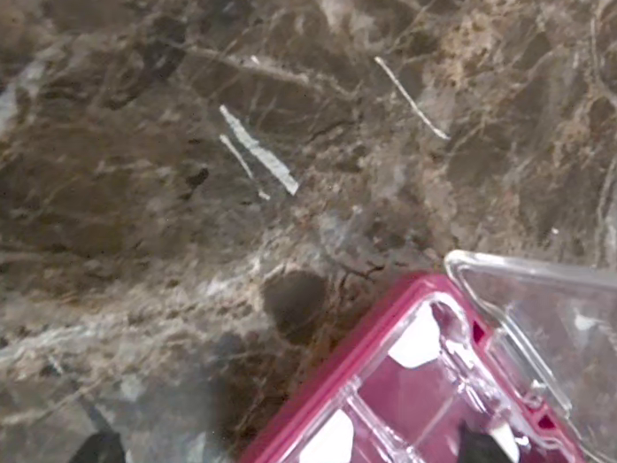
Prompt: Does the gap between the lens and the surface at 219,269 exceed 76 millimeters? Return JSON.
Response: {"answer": true}

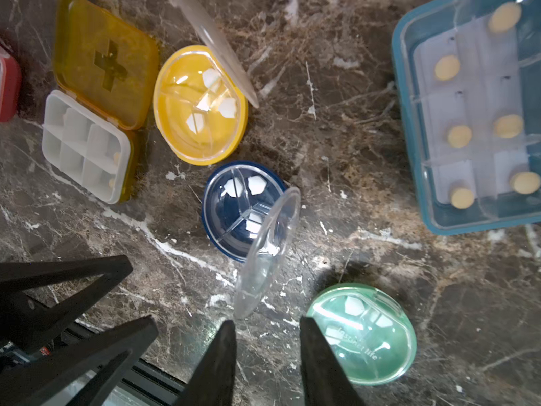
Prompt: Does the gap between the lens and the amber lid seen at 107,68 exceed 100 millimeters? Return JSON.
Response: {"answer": true}

